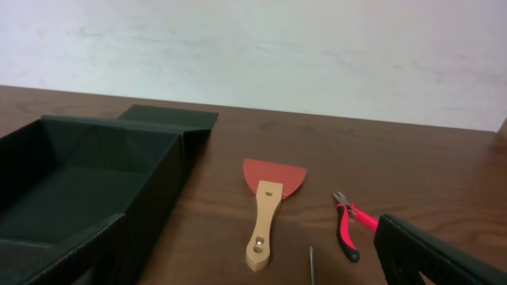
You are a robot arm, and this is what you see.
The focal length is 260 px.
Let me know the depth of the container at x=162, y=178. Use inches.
It's roughly 11.3 in from the lens.
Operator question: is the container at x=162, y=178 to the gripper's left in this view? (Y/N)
Y.
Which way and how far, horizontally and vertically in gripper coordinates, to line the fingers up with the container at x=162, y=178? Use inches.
Go 3.9 in to the left and 3.4 in down.
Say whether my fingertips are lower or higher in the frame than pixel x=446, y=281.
The fingertips are higher in the frame.
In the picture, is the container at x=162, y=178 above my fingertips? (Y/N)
Y.
